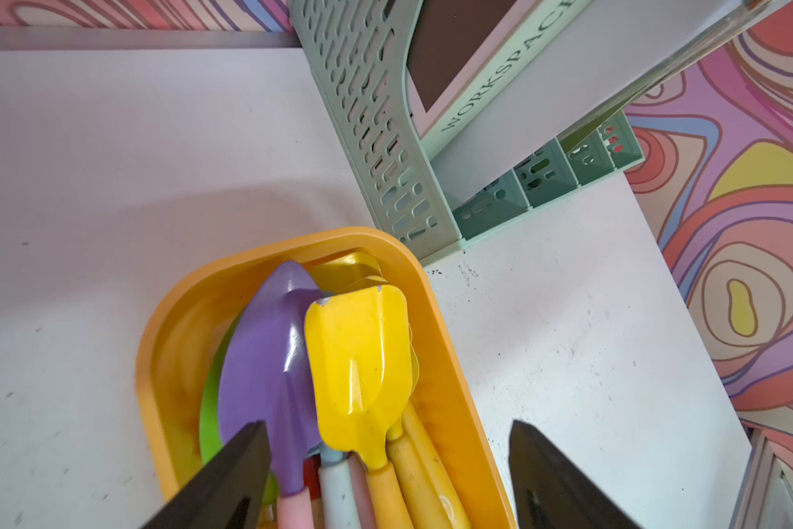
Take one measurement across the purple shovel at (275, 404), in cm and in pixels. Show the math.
Real size ≈ 5.1 cm
Opposite edges: (218, 403), (315, 405)
Size in the image = √((315 − 218)² + (405 − 403)²) = 97 px
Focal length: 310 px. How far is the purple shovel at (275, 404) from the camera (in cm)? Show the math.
Depth = focal length × real size ÷ size in the image = 310 × 5.1 ÷ 97 = 16.3 cm
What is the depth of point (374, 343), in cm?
19.1
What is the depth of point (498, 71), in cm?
17.2
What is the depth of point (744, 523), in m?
0.45
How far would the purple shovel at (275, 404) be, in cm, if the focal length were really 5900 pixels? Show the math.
Depth = focal length × real size ÷ size in the image = 5900 × 5.1 ÷ 97 = 310.2 cm
